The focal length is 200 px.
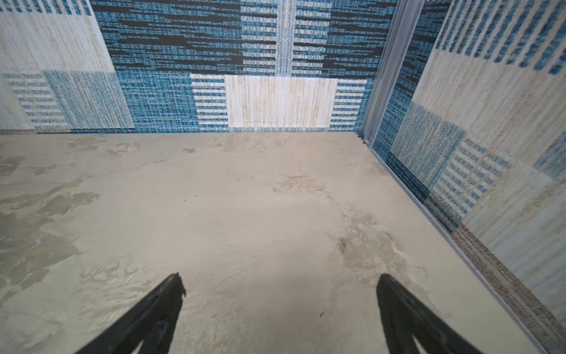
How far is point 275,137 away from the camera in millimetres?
453

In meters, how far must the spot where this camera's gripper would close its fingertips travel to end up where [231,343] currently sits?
0.121

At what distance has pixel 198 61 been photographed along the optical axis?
407 millimetres

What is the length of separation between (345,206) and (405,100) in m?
0.275

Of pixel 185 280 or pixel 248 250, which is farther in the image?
pixel 248 250

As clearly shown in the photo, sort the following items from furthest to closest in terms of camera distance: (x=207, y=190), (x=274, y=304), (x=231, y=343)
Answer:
(x=207, y=190) → (x=274, y=304) → (x=231, y=343)

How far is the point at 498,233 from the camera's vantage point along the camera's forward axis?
26.8 centimetres

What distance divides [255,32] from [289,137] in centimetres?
20.4

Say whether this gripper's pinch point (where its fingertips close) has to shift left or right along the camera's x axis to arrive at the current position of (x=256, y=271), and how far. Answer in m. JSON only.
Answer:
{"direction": "left", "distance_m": 0.025}

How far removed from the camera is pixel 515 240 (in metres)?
0.250

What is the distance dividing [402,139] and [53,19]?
2.260 feet

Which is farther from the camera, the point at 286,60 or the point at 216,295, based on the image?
the point at 286,60

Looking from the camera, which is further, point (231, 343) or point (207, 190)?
point (207, 190)

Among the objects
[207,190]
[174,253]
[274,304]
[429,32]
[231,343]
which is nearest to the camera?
[231,343]

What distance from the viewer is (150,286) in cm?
20.0

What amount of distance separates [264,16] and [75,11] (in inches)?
12.87

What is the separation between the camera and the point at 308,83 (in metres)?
0.456

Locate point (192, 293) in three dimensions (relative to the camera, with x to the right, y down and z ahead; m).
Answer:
(-0.087, 0.110, 0.198)

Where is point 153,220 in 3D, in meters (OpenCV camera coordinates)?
(-0.166, 0.057, 0.260)

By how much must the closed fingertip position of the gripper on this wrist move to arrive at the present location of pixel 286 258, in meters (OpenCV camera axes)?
(0.009, 0.041, 0.138)

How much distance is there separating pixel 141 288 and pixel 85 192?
0.193 meters

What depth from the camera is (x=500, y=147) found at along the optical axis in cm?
26.0

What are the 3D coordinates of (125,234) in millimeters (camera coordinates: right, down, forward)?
(-189, 68, 244)

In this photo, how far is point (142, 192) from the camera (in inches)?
11.70

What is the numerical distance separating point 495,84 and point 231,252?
15.52 inches

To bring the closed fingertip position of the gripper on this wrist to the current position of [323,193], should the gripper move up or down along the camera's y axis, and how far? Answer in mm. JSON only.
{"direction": "up", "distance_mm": 22}

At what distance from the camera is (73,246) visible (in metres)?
0.227
